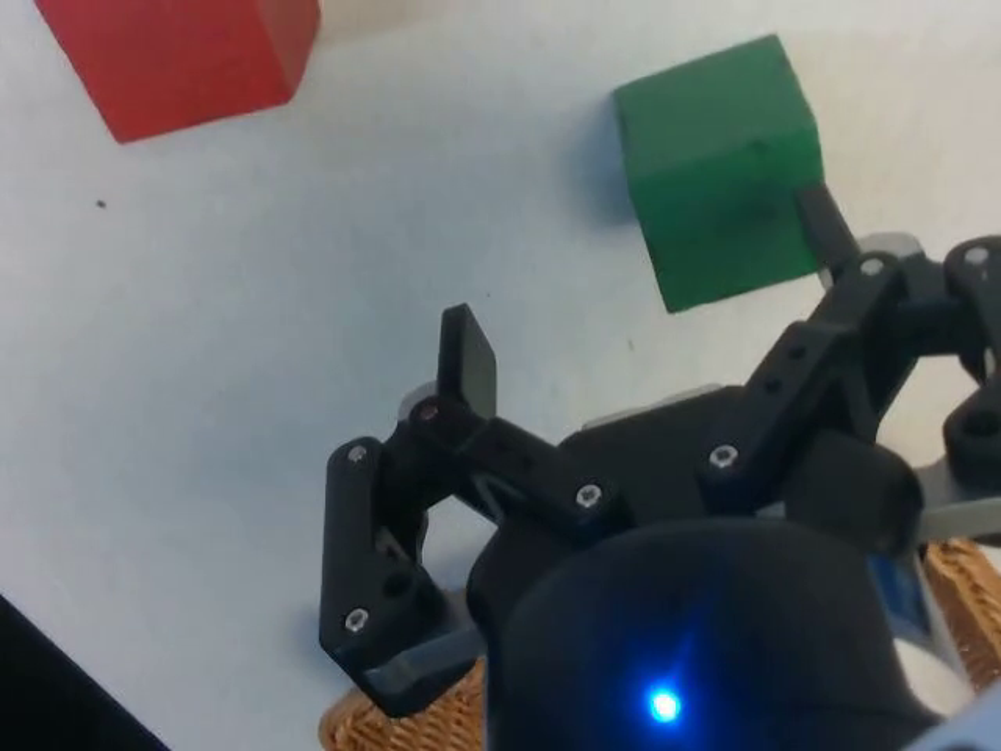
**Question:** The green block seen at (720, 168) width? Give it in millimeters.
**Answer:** 48 millimeters

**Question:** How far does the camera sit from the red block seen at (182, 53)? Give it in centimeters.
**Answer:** 22.5 centimeters

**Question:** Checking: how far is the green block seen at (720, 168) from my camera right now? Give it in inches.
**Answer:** 9.6 inches

